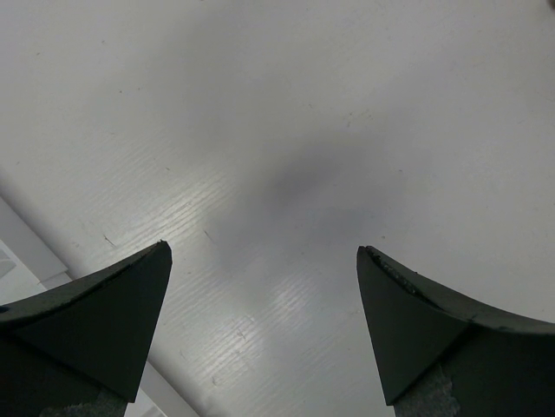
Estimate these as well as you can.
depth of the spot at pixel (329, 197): 31 cm
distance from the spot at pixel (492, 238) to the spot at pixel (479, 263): 3 cm
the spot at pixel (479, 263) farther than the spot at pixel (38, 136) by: 5 cm
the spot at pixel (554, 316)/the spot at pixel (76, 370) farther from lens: The spot at pixel (554, 316)
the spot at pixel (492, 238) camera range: 33 cm
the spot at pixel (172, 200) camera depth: 30 cm
